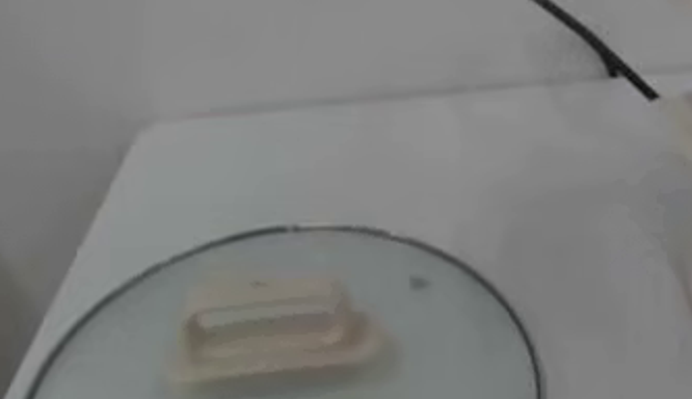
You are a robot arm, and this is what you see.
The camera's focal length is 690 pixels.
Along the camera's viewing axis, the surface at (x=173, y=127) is 64.8 cm out.
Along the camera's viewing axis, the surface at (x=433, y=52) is 63.5 cm out.
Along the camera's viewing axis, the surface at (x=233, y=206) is 52.7 cm out.
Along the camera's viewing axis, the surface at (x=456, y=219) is 49.1 cm out.
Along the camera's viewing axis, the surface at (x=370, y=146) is 58.5 cm out.
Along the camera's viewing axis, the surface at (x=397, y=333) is 39.2 cm out.
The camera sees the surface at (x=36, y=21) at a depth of 60.7 cm.
